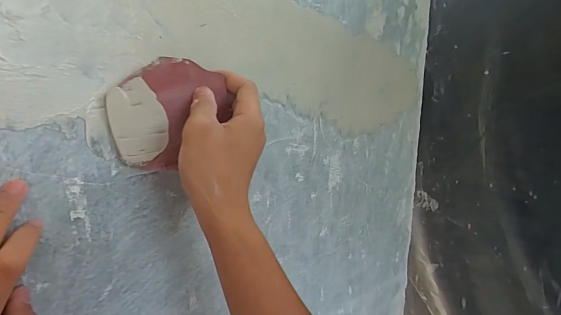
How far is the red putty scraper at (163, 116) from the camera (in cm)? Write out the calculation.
Edge pixels: (106, 113), (232, 113)
Actual size: about 11.0 cm
Size in pixels = 232 - 106 = 126 px
Focal length: about 330 px
Depth = focal length * actual size / size in pixels = 330 * 11.0 / 126 = 28.8 cm
